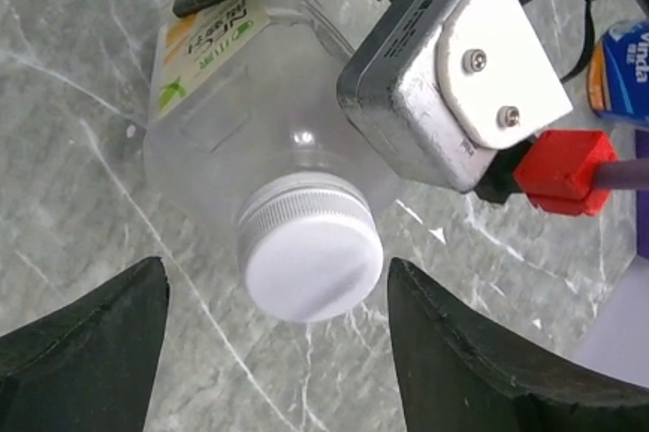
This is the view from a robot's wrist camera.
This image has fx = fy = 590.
Distance from the claw tips to the bottle at pixel (251, 144) is estimated at 4.5 centimetres.
The white cap at pixel (308, 241) sits 15.0 centimetres from the camera.
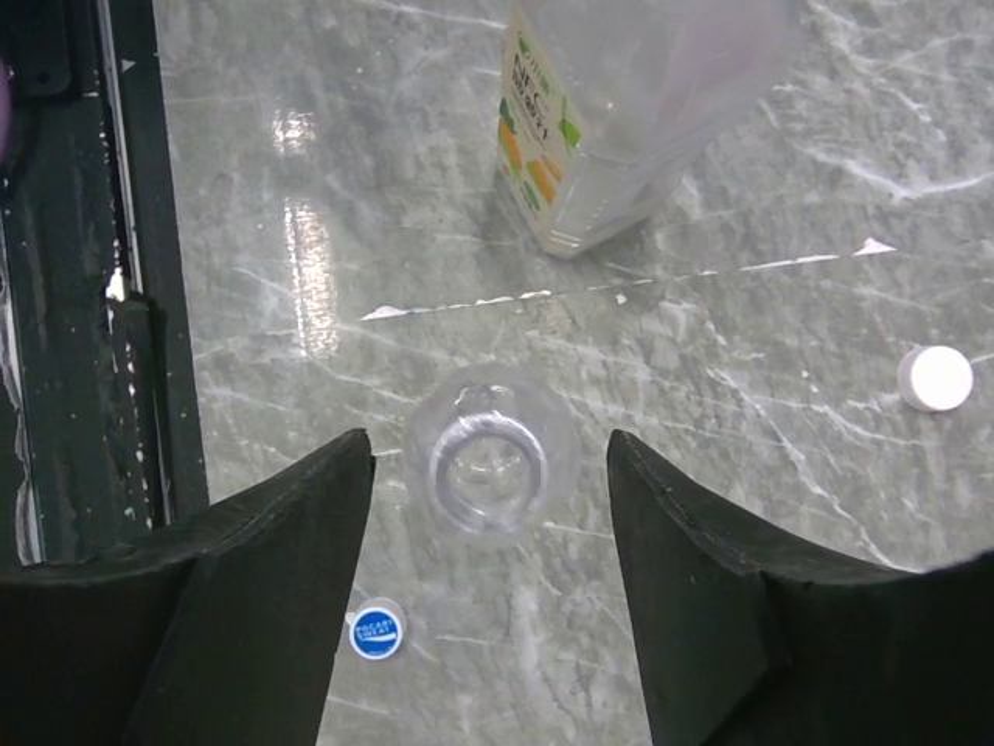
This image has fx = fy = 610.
Distance from the claw tips to the white cap at pixel (934, 373) is estimated at 33.6 centimetres.
The yellow label at pixel (539, 131) sits 24.6 centimetres from the camera.
